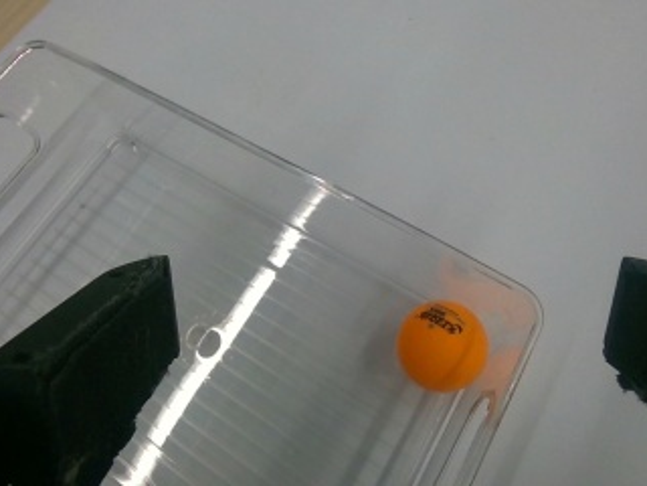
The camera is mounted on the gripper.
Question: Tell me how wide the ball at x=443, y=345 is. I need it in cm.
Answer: 3.9

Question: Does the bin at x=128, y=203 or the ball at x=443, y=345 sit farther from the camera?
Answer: bin

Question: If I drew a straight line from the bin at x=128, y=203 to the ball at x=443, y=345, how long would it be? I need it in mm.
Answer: 205

